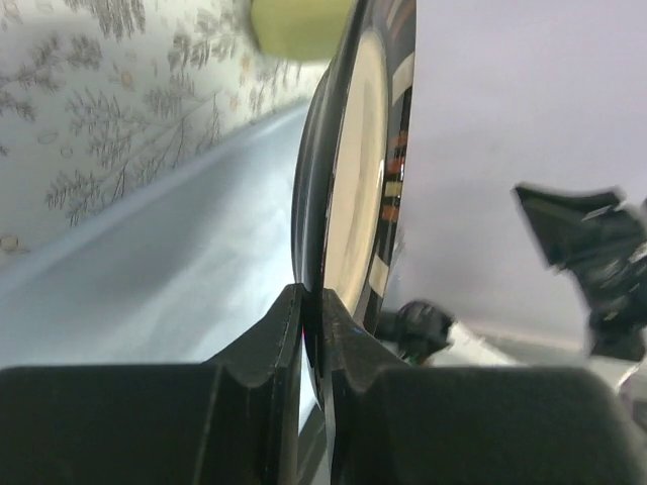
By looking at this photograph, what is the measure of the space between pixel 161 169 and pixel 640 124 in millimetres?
764

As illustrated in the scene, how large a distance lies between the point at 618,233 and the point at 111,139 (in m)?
0.48

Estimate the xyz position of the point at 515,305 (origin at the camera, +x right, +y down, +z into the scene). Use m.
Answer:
(0.472, 0.141, 0.932)

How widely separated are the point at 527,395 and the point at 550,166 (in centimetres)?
83.8

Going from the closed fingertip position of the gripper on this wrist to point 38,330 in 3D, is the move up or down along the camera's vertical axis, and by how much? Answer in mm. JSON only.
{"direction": "down", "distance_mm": 26}

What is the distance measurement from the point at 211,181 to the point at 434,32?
578mm

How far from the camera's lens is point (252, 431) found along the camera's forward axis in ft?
0.18

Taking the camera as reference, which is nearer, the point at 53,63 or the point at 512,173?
the point at 53,63

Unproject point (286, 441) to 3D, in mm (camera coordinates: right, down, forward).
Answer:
(-6, 44, 89)

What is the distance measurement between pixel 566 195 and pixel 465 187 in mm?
382

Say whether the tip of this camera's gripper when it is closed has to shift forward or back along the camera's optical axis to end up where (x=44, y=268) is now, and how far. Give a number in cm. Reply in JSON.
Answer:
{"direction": "forward", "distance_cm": 5.5}

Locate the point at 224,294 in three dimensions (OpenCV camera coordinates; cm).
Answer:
(-7.8, 4.2, 34.3)

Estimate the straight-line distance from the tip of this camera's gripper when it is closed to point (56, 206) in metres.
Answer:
0.15

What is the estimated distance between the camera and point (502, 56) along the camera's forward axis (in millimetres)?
673

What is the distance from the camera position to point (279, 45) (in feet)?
1.14

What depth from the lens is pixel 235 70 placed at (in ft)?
1.08

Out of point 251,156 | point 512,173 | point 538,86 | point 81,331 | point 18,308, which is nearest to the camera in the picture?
point 18,308

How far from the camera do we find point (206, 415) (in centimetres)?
3.6

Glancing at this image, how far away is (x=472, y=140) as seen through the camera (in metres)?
0.77

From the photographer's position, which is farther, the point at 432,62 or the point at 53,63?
the point at 432,62

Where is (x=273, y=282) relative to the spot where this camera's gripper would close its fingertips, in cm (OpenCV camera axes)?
(-4.3, 2.0, 26.6)

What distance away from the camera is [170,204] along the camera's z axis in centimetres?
27.8

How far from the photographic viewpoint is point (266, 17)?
1.085 ft

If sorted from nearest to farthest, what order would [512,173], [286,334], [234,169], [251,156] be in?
[286,334]
[234,169]
[251,156]
[512,173]

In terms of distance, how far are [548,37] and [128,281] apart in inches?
28.49

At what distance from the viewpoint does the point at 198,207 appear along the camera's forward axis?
0.997ft

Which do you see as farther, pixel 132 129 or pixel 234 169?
pixel 234 169
